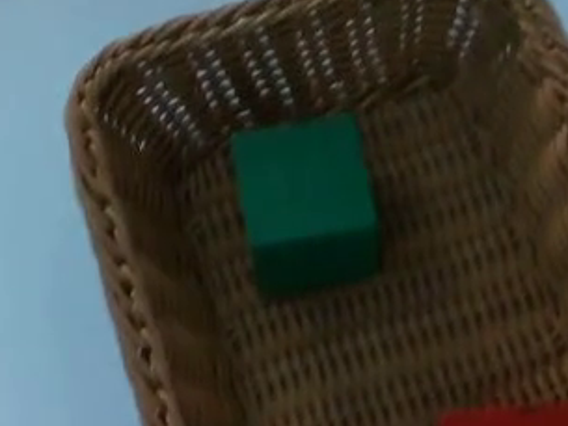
Operator: camera to the green cube at x=306, y=201 distance pls
Robot: Approximately 16.5 inches.
Operator: camera to the basket at x=121, y=220 distance pls
Robot: Approximately 16.6 inches.
Operator: camera to pixel x=170, y=103 distance pls
Robot: Approximately 18.5 inches.
Operator: camera to pixel x=211, y=324 distance pls
Robot: Approximately 17.8 inches.
Operator: camera to pixel x=468, y=90 distance pls
Robot: Approximately 19.1 inches.
